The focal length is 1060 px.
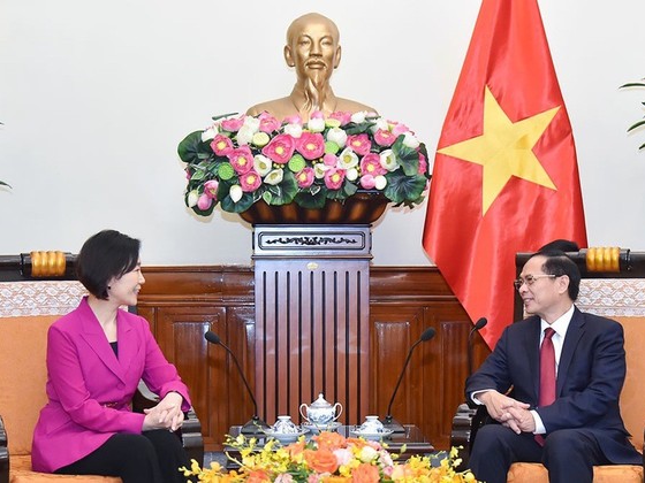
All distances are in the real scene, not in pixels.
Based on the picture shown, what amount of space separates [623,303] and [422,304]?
1537mm

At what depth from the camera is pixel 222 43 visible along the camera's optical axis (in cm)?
505

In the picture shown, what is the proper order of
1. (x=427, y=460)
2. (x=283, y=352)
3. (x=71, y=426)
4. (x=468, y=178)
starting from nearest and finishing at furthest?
(x=427, y=460)
(x=71, y=426)
(x=283, y=352)
(x=468, y=178)

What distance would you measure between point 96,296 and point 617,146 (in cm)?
300

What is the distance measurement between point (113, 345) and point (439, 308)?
84.3 inches

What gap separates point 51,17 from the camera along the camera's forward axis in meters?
4.98

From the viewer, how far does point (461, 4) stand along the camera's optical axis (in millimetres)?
5133

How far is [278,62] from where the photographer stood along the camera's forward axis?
5072 mm

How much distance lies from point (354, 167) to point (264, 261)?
50 centimetres

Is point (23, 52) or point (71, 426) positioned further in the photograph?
point (23, 52)

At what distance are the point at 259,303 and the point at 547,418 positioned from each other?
1084mm

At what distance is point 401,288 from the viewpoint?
4.93 meters

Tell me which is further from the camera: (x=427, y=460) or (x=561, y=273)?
(x=561, y=273)

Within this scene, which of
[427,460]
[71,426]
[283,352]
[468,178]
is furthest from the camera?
[468,178]

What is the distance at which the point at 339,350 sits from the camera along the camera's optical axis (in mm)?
3735

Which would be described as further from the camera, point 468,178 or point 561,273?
point 468,178

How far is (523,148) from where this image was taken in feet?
14.6

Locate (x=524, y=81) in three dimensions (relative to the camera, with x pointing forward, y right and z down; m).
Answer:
(4.53, 0.86, -0.68)

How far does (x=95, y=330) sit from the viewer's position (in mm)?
3065

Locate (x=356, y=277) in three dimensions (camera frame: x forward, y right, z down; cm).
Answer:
(373, 12, 13)

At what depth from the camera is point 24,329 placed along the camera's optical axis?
3342 millimetres

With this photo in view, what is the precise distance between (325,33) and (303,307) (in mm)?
1112

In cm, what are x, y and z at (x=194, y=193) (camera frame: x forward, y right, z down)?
(355, -43, -16)
